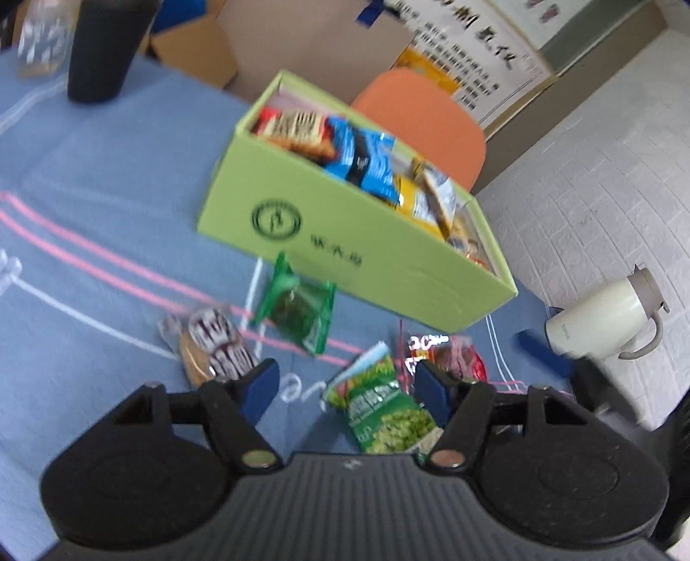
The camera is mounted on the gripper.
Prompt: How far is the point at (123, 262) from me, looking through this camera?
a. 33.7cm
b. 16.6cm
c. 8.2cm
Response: b.

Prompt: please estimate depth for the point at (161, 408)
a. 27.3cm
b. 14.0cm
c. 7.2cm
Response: c.

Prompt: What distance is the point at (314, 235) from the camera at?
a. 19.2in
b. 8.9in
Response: b.

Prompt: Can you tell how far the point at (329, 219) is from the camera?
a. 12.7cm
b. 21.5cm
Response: b.

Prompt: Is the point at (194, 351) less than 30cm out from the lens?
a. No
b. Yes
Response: b.

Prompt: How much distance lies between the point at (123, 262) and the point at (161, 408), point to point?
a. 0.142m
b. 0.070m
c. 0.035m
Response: a.

